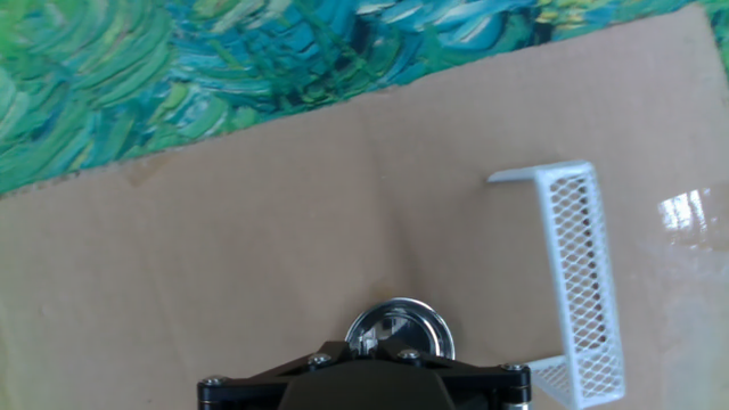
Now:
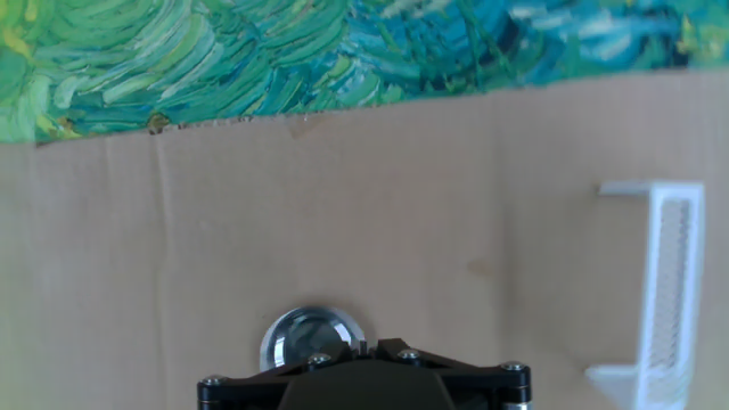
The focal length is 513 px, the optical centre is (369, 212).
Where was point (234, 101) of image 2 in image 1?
[54, 158]
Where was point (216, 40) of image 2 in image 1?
[18, 89]
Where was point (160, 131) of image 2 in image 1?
out of view
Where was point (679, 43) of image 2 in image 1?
[539, 16]
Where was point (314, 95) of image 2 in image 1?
[151, 132]
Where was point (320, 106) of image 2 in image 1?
[161, 144]
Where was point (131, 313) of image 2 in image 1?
out of view
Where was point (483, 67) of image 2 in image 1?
[340, 73]
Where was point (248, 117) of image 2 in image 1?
[75, 173]
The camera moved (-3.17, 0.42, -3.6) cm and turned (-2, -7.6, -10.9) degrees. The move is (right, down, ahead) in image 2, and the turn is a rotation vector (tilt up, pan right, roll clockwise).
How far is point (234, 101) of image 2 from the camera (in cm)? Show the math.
Match in image 1: (54, 158)
Lens distortion: small
With the camera's turn undone = (54, 158) rotated by (2, 7.6, 10.9) degrees = (155, 95)
Parallax in x = 155 - 234 = -79 px
Pixels from centre = 155 - 369 = -214 px
Depth = (focal length × move right - pixels from centre × move ahead) / parallax = (513 × (-3.17) - (-214) × (-3.6)) / (-79) = (-1626.21 - 770.4) / (-79) = -2396.61 / (-79) = 30.3 cm
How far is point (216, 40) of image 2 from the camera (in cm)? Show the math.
Match in image 1: (18, 89)
Lens distortion: small
With the camera's turn undone = (18, 89) rotated by (2, 7.6, 10.9) degrees = (135, 26)
Parallax in x = 135 - 216 = -81 px
Pixels from centre = 135 - 369 = -234 px
Depth = (focal length × move right - pixels from centre × move ahead) / parallax = (513 × (-3.17) - (-234) × (-3.6)) / (-81) = (-1626.21 - 842.4) / (-81) = -2468.61 / (-81) = 30.5 cm
